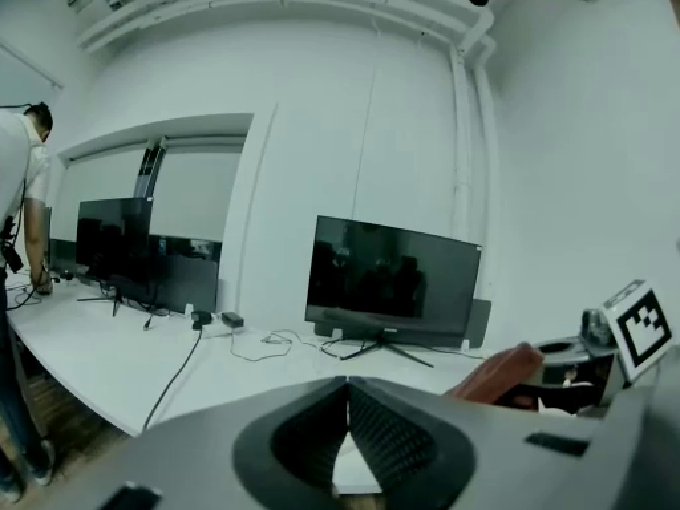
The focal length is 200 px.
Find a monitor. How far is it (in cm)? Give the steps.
Pixel: (375, 278)
Edges: (384, 332), (400, 228)
Apparent span = sqrt((400 - 384)**2 + (332 - 228)**2) = 105 px
Physical span ~ 36.7 cm
Distance from the camera = focal length * physical span / apparent span = 200 * 36.7 / 105 = 69.9 cm
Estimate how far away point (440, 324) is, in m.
0.705
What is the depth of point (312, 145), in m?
0.853
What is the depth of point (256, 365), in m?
0.506
